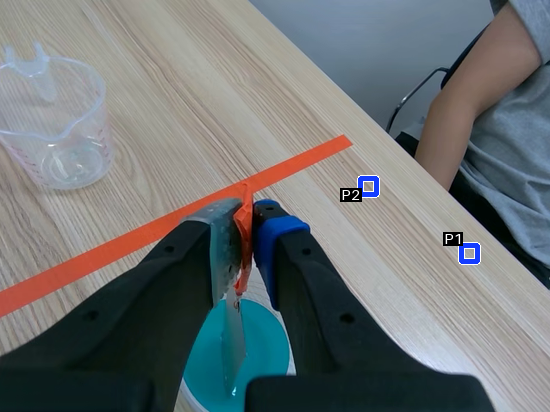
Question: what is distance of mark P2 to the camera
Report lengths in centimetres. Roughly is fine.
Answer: 40 centimetres

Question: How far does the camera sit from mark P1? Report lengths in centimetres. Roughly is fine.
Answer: 38 centimetres

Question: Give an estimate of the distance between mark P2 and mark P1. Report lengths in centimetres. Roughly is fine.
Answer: 14 centimetres

